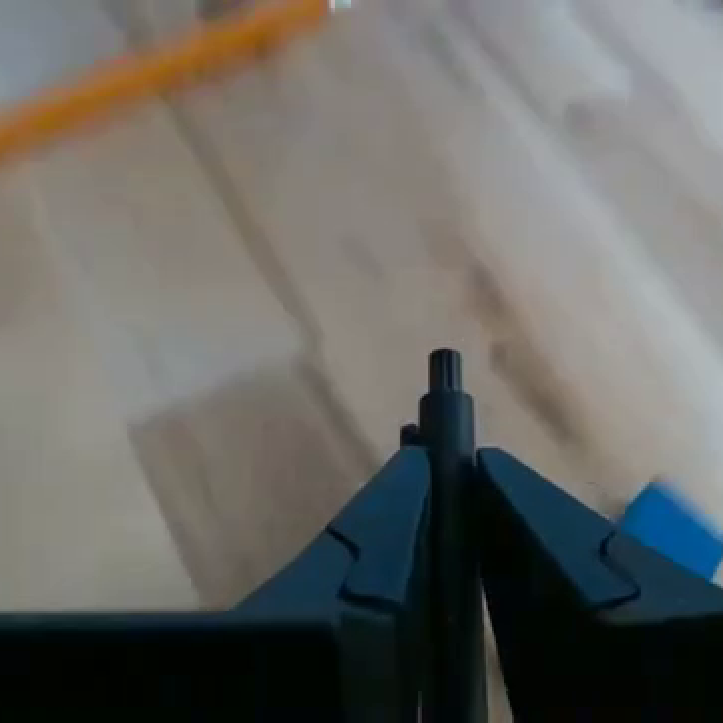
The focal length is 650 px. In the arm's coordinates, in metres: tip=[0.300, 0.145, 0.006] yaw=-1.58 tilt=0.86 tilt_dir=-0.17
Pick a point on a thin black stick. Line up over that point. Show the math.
Thin black stick: at (444, 382)
Where the gripper would land: (432, 504)
Offset right in the picture ≈ -0.002 m
Offset up in the picture ≈ 0.017 m
Picture right, in the arm's axes = (cos(yaw), sin(yaw)) = (cos(-1.58), sin(-1.58)) = (-0.009, -1.000)
Picture up, in the arm's axes = (-sin(yaw), cos(yaw)) = (1.000, -0.009)
Move = offset right × picture right + offset up × picture up = -0.002 × (-0.009, -1.000) + 0.017 × (1.000, -0.009) = (0.017, 0.002) m
Target = tip + move = (0.300, 0.145) + (0.017, 0.002) = (0.317, 0.147) m
Length of the move = √(0.017² + 0.002²) = 0.017 m
Already lined up (within 0.02 m)? 0.017 < 0.02, so yes
